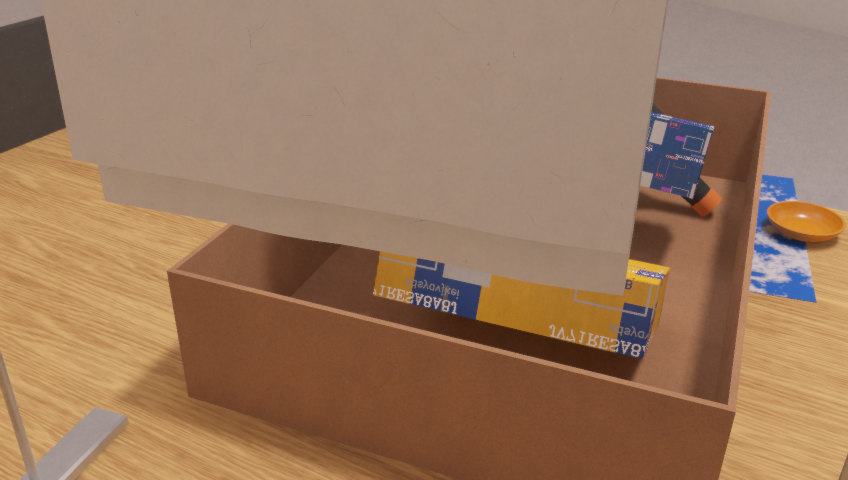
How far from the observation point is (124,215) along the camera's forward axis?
93.5cm

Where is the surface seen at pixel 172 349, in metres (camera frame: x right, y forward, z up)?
(-0.221, 0.720, -0.096)

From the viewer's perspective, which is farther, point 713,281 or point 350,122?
point 713,281

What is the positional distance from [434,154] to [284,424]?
366 millimetres

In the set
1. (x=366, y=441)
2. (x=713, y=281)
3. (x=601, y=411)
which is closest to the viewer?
(x=601, y=411)

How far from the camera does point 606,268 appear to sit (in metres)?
0.351

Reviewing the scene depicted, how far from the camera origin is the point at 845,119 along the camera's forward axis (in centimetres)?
290.0

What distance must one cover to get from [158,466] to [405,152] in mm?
378

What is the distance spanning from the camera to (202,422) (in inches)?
25.18

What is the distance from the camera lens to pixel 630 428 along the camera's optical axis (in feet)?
1.673

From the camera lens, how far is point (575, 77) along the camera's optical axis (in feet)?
0.984

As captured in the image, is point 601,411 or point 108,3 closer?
point 108,3

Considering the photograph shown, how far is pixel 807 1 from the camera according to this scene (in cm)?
391.7

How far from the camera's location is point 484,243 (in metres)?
0.363

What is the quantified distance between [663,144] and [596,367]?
9.38 inches

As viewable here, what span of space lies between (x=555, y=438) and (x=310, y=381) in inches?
7.20

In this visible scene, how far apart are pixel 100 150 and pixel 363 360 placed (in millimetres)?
246

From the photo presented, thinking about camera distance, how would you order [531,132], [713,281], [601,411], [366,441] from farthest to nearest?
1. [713,281]
2. [366,441]
3. [601,411]
4. [531,132]

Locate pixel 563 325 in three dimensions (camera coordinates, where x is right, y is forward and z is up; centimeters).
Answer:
(10.3, 60.6, -6.3)

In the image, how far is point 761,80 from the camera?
128.48 inches

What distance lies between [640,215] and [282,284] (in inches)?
16.62

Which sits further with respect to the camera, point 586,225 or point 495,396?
point 495,396

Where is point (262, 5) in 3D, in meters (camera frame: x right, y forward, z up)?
(-0.065, 0.329, 0.094)
